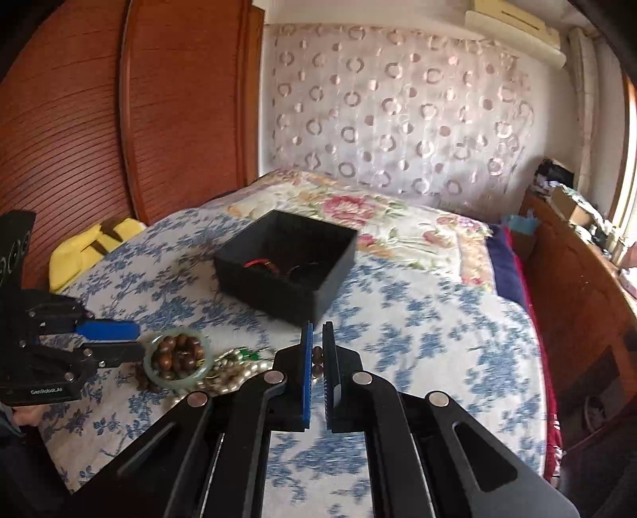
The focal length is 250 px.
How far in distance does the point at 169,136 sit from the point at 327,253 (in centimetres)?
96.8

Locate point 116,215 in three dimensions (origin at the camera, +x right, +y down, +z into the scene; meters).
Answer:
(-0.794, -0.210, 0.713)

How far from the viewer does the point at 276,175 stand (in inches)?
55.30

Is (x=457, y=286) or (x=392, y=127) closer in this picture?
(x=457, y=286)

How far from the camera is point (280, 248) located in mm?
348

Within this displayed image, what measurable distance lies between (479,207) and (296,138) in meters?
1.742

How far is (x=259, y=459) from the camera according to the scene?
0.156 ft

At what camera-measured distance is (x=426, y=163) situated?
174.8cm

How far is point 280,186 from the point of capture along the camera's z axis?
128.2 cm

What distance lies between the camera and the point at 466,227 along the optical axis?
112.7 centimetres

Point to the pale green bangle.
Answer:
[175,379]

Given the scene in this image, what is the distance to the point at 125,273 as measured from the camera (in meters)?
0.295

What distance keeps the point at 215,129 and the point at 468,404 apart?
4.505ft

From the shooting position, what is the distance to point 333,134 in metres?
1.905

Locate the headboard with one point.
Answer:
(80, 120)

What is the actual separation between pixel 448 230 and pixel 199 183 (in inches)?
49.62

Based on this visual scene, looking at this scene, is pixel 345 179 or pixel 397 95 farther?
pixel 345 179

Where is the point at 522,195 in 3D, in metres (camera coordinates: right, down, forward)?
(1.738, -0.620, 1.469)

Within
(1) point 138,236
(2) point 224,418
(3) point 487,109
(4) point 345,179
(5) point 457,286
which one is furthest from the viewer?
(4) point 345,179
